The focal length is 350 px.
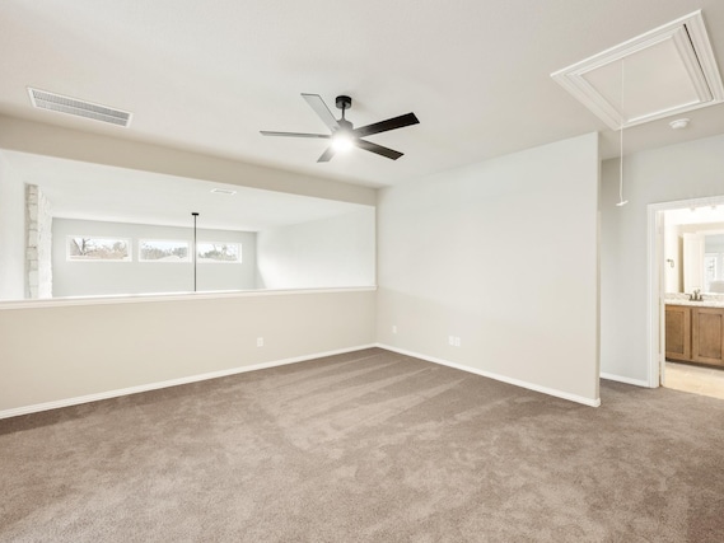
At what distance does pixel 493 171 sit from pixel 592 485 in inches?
131

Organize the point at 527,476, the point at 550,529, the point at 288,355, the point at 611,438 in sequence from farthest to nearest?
the point at 288,355 > the point at 611,438 > the point at 527,476 > the point at 550,529

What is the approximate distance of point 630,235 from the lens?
165 inches

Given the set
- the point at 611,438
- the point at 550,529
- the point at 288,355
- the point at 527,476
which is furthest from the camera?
the point at 288,355

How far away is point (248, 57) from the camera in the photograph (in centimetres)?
224

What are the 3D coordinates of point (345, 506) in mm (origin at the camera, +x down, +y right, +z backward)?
(1335, -95, -2009)

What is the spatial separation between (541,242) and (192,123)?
3.75m

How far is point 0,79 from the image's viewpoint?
2470 millimetres

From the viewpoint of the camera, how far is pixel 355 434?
2877mm

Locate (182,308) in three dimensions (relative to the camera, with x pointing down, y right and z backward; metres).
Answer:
(0.43, -2.11, -4.15)

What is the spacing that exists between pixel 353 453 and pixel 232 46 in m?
2.81

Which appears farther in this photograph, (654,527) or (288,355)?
(288,355)

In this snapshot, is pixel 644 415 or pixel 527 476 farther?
pixel 644 415

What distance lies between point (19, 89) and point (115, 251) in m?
6.61

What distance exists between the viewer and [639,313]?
4124mm

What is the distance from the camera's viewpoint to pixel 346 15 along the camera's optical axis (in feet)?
6.18

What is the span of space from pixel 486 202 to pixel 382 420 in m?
2.88

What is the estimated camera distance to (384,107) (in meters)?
2.88

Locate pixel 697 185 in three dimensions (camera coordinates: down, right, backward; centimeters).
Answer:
(-89, 346, -369)

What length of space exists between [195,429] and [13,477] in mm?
1096

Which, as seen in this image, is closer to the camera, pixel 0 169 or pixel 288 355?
pixel 0 169

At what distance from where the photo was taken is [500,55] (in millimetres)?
2225

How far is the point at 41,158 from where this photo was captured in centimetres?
334
